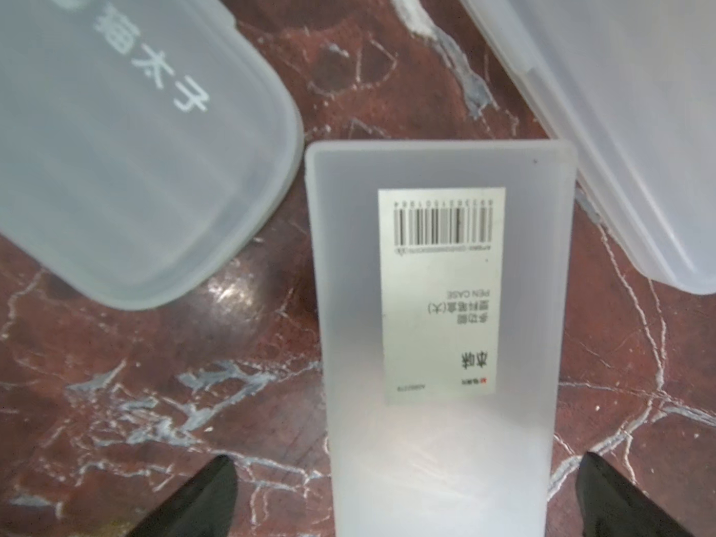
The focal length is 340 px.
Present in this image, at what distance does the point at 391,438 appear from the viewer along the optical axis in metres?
0.101

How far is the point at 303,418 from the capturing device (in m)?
0.128

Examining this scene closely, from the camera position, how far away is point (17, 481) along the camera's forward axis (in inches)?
5.24

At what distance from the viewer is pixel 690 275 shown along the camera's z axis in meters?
0.098

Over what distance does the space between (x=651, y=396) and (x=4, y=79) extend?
0.730 ft

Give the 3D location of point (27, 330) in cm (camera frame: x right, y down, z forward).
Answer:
(-10.1, 1.8, 12.2)

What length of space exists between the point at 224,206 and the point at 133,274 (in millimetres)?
30

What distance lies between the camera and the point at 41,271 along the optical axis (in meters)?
0.118

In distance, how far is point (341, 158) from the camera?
3.35 inches

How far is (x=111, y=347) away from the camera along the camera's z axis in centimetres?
12.3

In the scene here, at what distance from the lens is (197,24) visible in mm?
89

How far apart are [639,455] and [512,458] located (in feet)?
0.251

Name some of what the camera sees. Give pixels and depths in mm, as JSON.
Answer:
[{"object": "barcode case", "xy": [437, 498], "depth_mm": 107}]

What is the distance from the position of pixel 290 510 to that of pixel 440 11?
16.9 cm

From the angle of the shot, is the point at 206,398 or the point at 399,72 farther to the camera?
the point at 206,398

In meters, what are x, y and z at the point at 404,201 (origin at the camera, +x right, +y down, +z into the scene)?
(0.012, -0.016, 0.086)

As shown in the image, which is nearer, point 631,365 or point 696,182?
point 696,182

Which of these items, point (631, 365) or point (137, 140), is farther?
point (631, 365)
